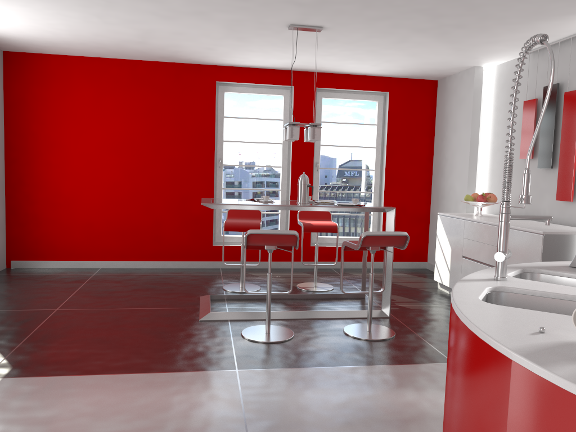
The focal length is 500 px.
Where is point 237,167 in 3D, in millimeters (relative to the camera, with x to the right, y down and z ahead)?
(-665, -635, 6588)

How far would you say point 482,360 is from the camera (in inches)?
50.9

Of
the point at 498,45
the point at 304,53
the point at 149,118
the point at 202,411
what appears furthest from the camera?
the point at 149,118

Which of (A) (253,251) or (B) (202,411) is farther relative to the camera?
(A) (253,251)

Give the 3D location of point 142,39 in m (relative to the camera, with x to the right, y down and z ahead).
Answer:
(-1.51, -1.83, 5.17)

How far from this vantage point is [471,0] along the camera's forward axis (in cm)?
372

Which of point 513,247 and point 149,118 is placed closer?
point 513,247

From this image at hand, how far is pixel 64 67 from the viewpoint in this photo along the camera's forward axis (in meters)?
6.02

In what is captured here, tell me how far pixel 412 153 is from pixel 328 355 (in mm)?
4054

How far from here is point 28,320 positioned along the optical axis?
4083 millimetres

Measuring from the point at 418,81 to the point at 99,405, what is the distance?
5.70m

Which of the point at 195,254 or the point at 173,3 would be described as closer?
the point at 173,3

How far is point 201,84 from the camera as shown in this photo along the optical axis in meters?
6.29

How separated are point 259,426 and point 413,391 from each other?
3.29 ft

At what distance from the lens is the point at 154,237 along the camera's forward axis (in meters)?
6.37

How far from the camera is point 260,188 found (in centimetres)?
666

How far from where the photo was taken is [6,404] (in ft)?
8.72

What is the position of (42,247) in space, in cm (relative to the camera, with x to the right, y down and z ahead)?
(-303, 39, 616)

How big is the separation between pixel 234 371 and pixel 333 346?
859mm

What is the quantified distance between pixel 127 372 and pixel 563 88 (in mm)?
4500

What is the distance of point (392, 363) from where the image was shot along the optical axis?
341 centimetres

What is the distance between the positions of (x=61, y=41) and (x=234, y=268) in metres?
3.31

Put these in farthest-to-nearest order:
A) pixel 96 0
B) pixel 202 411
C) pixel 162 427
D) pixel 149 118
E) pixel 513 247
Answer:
pixel 149 118
pixel 513 247
pixel 96 0
pixel 202 411
pixel 162 427
